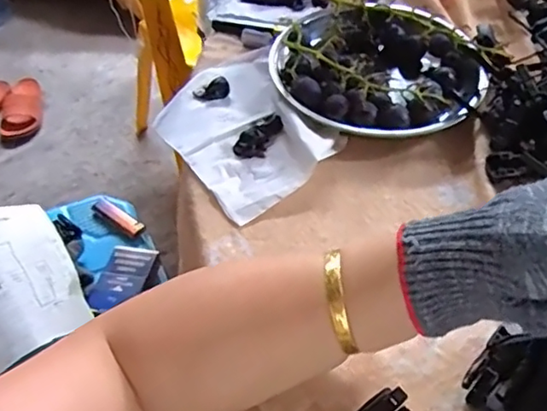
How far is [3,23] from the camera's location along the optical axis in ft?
7.049

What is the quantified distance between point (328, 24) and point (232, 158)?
7.25 inches

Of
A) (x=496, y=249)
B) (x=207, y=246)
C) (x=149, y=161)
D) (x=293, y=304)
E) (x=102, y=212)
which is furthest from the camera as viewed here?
(x=149, y=161)

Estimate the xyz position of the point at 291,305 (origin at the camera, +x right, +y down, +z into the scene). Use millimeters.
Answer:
(10, 51, 302)

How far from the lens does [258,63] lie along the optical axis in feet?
1.757

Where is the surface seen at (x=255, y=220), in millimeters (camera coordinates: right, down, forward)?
(-12, 10, 418)

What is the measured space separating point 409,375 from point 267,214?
147 mm

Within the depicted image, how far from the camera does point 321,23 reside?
55.0cm

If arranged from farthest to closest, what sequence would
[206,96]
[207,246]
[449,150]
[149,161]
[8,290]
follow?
[149,161]
[8,290]
[206,96]
[449,150]
[207,246]

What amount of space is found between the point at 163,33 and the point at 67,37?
1.099m

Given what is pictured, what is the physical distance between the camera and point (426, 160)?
450 millimetres

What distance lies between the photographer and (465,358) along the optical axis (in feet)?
1.133

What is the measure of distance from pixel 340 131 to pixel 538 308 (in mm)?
238

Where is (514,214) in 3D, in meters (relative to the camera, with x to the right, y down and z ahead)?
(0.109, 0.004, 0.253)

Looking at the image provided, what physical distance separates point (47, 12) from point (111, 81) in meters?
0.534

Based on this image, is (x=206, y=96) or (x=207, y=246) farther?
(x=206, y=96)

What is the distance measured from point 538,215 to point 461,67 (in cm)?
30.6

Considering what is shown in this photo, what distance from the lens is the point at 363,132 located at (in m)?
0.454

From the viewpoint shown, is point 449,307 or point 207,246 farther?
point 207,246

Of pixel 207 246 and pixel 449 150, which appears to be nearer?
pixel 207 246

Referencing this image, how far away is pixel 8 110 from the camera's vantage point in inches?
69.62

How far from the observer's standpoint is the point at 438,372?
0.340m

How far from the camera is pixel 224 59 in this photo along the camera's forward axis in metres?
0.549
